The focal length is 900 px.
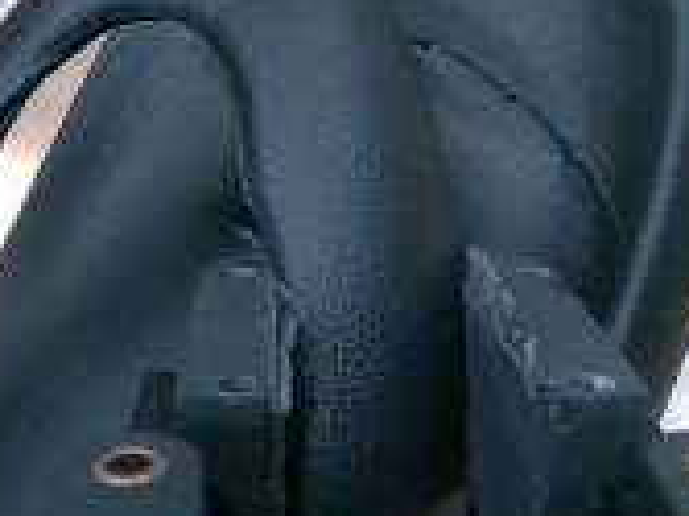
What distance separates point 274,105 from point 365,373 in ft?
0.11

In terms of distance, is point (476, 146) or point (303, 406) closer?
point (303, 406)

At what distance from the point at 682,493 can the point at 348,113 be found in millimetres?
52

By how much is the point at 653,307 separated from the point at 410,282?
0.127ft

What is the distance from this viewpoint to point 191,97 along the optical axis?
167 millimetres

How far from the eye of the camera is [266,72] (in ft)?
0.34

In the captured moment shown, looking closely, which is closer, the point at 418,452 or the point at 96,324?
the point at 418,452

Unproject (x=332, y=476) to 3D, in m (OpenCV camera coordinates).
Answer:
(-0.001, 0.021, 0.087)

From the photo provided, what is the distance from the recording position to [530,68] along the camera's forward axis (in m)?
0.14

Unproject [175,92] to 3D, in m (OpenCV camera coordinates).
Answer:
(-0.032, -0.031, 0.169)

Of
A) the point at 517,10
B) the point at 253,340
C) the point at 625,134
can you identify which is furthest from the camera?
the point at 517,10

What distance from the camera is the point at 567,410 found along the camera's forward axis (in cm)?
7.3

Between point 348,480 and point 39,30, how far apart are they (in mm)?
94

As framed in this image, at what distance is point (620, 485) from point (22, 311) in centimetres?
12.5

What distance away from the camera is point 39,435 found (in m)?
0.15

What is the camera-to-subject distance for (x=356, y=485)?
0.288 ft

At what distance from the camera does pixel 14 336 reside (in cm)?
16.5

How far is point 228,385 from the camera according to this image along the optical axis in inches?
2.98

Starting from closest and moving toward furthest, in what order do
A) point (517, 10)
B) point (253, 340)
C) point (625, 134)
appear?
point (253, 340) → point (625, 134) → point (517, 10)

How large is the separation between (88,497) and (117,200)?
0.11 metres

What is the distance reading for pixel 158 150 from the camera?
0.17 m

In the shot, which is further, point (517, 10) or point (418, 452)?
point (517, 10)

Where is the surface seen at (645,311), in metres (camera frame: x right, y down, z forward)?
(0.038, 0.007, 0.115)
